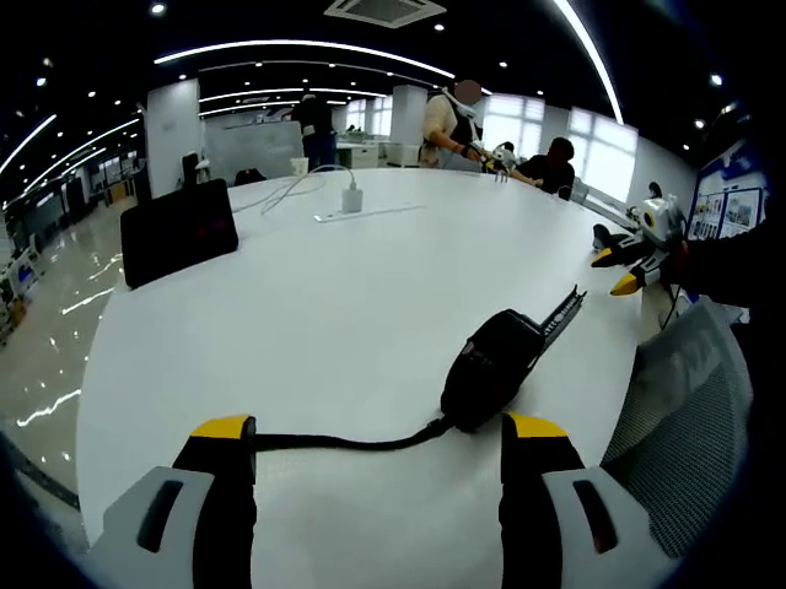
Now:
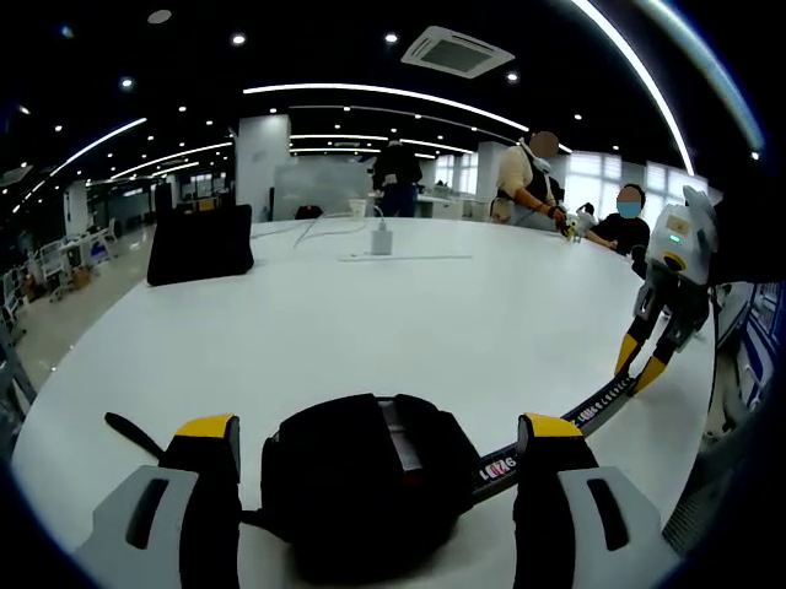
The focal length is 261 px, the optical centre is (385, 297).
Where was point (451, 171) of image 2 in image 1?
[363, 115]
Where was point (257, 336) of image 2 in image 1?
[305, 307]
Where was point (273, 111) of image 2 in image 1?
[182, 77]
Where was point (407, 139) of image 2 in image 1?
[318, 88]
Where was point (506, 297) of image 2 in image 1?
[472, 241]
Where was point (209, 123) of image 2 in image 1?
[117, 103]
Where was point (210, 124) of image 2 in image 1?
[118, 104]
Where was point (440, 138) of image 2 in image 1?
[353, 84]
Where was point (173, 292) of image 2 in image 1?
[165, 288]
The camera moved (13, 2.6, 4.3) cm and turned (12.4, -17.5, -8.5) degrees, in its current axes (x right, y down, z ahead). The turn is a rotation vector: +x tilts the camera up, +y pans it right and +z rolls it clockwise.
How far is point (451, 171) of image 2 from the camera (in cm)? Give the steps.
Same point in image 1: (363, 115)
Lens distortion: too large to triangulate
Estimated depth ≈ 542.8 cm
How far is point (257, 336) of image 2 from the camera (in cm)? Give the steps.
Same point in image 1: (305, 307)
Lens distortion: too large to triangulate
Estimated depth ≈ 25.4 cm
